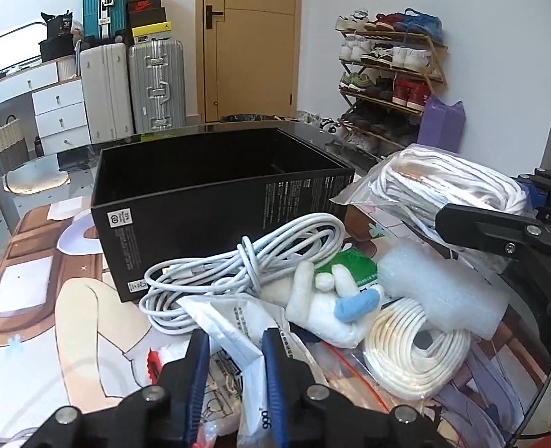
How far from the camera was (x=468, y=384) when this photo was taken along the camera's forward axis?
0.14 m

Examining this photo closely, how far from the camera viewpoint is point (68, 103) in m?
1.34

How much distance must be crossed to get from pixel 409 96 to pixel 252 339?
1.57m

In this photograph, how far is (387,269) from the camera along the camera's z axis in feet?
0.57

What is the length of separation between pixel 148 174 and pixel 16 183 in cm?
33.9

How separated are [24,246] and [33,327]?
4.56 inches

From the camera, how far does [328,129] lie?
195.4cm

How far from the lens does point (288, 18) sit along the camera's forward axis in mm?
2078

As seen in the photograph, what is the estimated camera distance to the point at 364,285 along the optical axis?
195mm

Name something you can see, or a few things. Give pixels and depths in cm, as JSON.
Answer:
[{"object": "black open box", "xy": [210, 194], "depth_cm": 16.0}, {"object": "illustrated mat", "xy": [26, 327], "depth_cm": 13.3}, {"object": "white dresser", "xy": [49, 99], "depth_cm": 126.0}, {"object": "white printed plastic packet", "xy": [239, 341], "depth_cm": 10.7}, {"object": "white plush toy", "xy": [329, 303], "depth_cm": 14.8}, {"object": "shoe rack", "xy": [390, 85], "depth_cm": 145.0}]

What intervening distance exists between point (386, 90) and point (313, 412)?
68.39 inches

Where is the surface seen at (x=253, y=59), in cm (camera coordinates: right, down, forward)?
(-14.0, -139.8, 218.4)

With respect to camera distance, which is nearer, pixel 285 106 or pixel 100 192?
pixel 100 192

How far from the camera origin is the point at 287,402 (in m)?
0.07

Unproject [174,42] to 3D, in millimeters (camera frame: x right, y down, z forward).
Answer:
(-559, -1134, 1456)

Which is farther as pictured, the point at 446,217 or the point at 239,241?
the point at 239,241

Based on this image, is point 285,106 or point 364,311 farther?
point 285,106

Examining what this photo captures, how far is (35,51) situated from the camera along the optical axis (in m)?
1.22
